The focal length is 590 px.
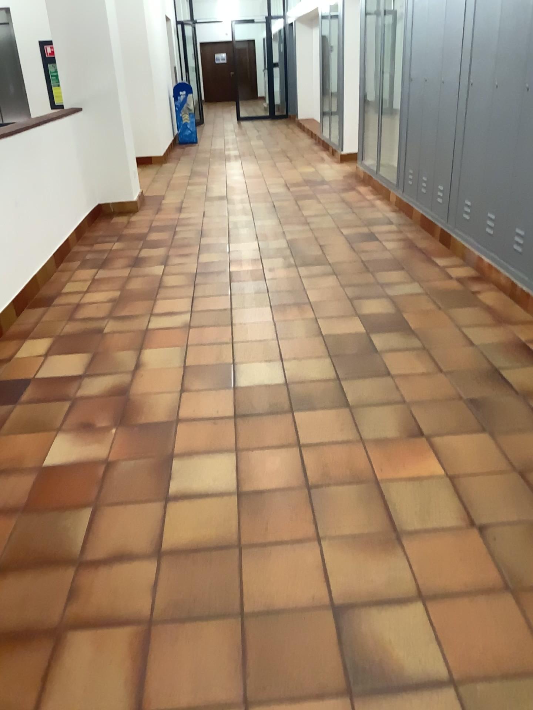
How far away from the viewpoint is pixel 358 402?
103 inches

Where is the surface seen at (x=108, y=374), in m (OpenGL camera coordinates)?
(-0.78, -0.14, -2.95)

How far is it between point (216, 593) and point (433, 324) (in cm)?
215

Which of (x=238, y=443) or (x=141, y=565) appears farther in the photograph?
(x=238, y=443)

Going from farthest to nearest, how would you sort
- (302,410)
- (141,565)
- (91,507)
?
(302,410), (91,507), (141,565)

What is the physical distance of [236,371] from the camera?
2.91 m

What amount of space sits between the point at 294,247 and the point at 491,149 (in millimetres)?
1671

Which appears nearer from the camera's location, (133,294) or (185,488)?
(185,488)

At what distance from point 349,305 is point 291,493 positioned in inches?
71.5

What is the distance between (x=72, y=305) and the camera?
3.87 metres

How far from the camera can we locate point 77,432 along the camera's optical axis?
8.14 ft

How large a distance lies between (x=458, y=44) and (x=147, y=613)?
13.5 ft

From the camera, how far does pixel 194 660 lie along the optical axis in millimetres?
1494

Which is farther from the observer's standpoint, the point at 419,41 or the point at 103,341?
the point at 419,41

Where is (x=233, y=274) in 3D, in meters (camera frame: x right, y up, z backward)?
(-0.23, 0.52, -4.27)

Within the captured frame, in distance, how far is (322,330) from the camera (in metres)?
3.32

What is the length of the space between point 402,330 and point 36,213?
2.69 metres

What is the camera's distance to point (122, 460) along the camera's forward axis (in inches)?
90.0

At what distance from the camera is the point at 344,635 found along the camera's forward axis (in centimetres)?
154

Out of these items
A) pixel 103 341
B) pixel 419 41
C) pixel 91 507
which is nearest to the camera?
pixel 91 507

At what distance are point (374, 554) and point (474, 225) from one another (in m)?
2.91

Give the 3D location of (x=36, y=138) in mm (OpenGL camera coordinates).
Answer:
(-1650, 1503, -4262)

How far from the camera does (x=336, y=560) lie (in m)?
1.78
